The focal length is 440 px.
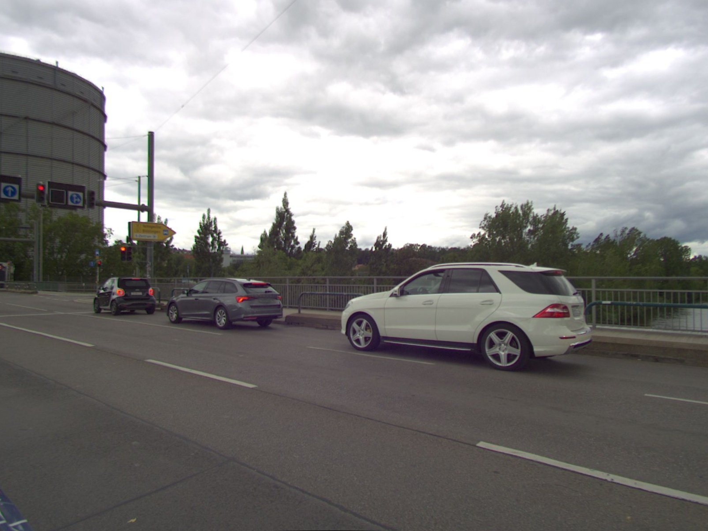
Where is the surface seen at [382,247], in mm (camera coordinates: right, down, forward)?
(2898, -1822, 45231)

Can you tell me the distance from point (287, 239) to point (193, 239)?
831 cm

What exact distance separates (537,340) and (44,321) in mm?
16181

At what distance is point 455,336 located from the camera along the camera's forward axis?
769cm

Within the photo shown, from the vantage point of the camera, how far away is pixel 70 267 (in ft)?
252

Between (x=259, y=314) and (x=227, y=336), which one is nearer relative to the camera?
(x=227, y=336)

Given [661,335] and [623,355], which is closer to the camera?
[623,355]

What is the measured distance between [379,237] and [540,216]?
44119mm

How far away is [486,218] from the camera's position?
7631cm

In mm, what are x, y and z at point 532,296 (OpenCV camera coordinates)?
(2774, 472, 7054)

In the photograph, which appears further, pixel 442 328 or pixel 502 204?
pixel 502 204

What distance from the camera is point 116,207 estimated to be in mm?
25246

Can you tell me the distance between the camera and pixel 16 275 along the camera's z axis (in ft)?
242

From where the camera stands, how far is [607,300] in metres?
9.12

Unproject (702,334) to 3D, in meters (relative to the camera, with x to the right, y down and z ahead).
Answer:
(7.77, 1.49, 10.27)

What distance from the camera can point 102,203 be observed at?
24623 mm

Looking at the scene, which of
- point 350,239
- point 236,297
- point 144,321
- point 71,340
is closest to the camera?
point 71,340

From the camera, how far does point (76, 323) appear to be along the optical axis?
48.0 feet

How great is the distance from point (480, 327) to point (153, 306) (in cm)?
1500

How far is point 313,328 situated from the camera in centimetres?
1308

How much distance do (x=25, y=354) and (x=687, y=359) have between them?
39.9ft

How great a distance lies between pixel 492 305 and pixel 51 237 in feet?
286

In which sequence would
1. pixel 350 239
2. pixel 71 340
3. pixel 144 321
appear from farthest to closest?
pixel 350 239
pixel 144 321
pixel 71 340
